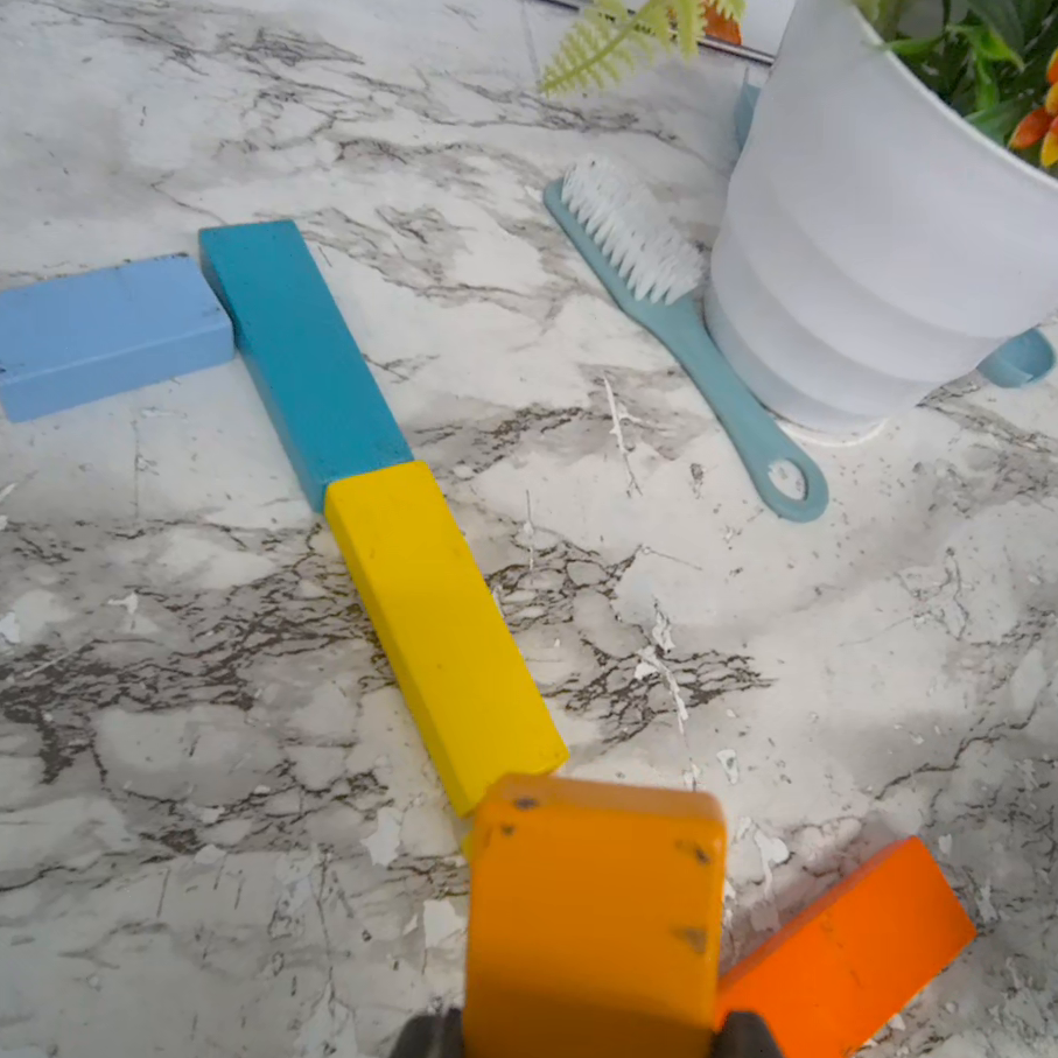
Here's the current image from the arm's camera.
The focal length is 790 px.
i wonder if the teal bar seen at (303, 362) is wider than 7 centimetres no
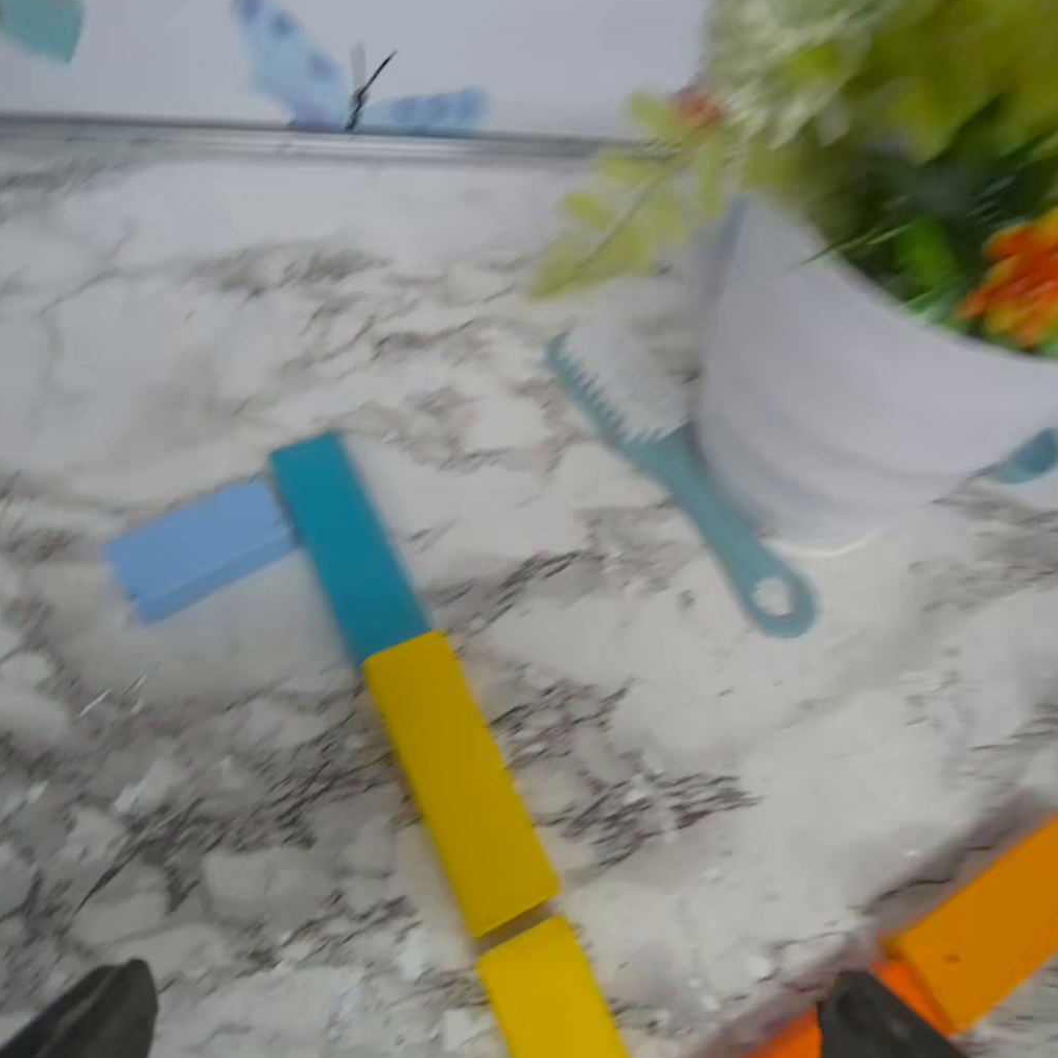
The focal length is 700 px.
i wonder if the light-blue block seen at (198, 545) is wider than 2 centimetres yes
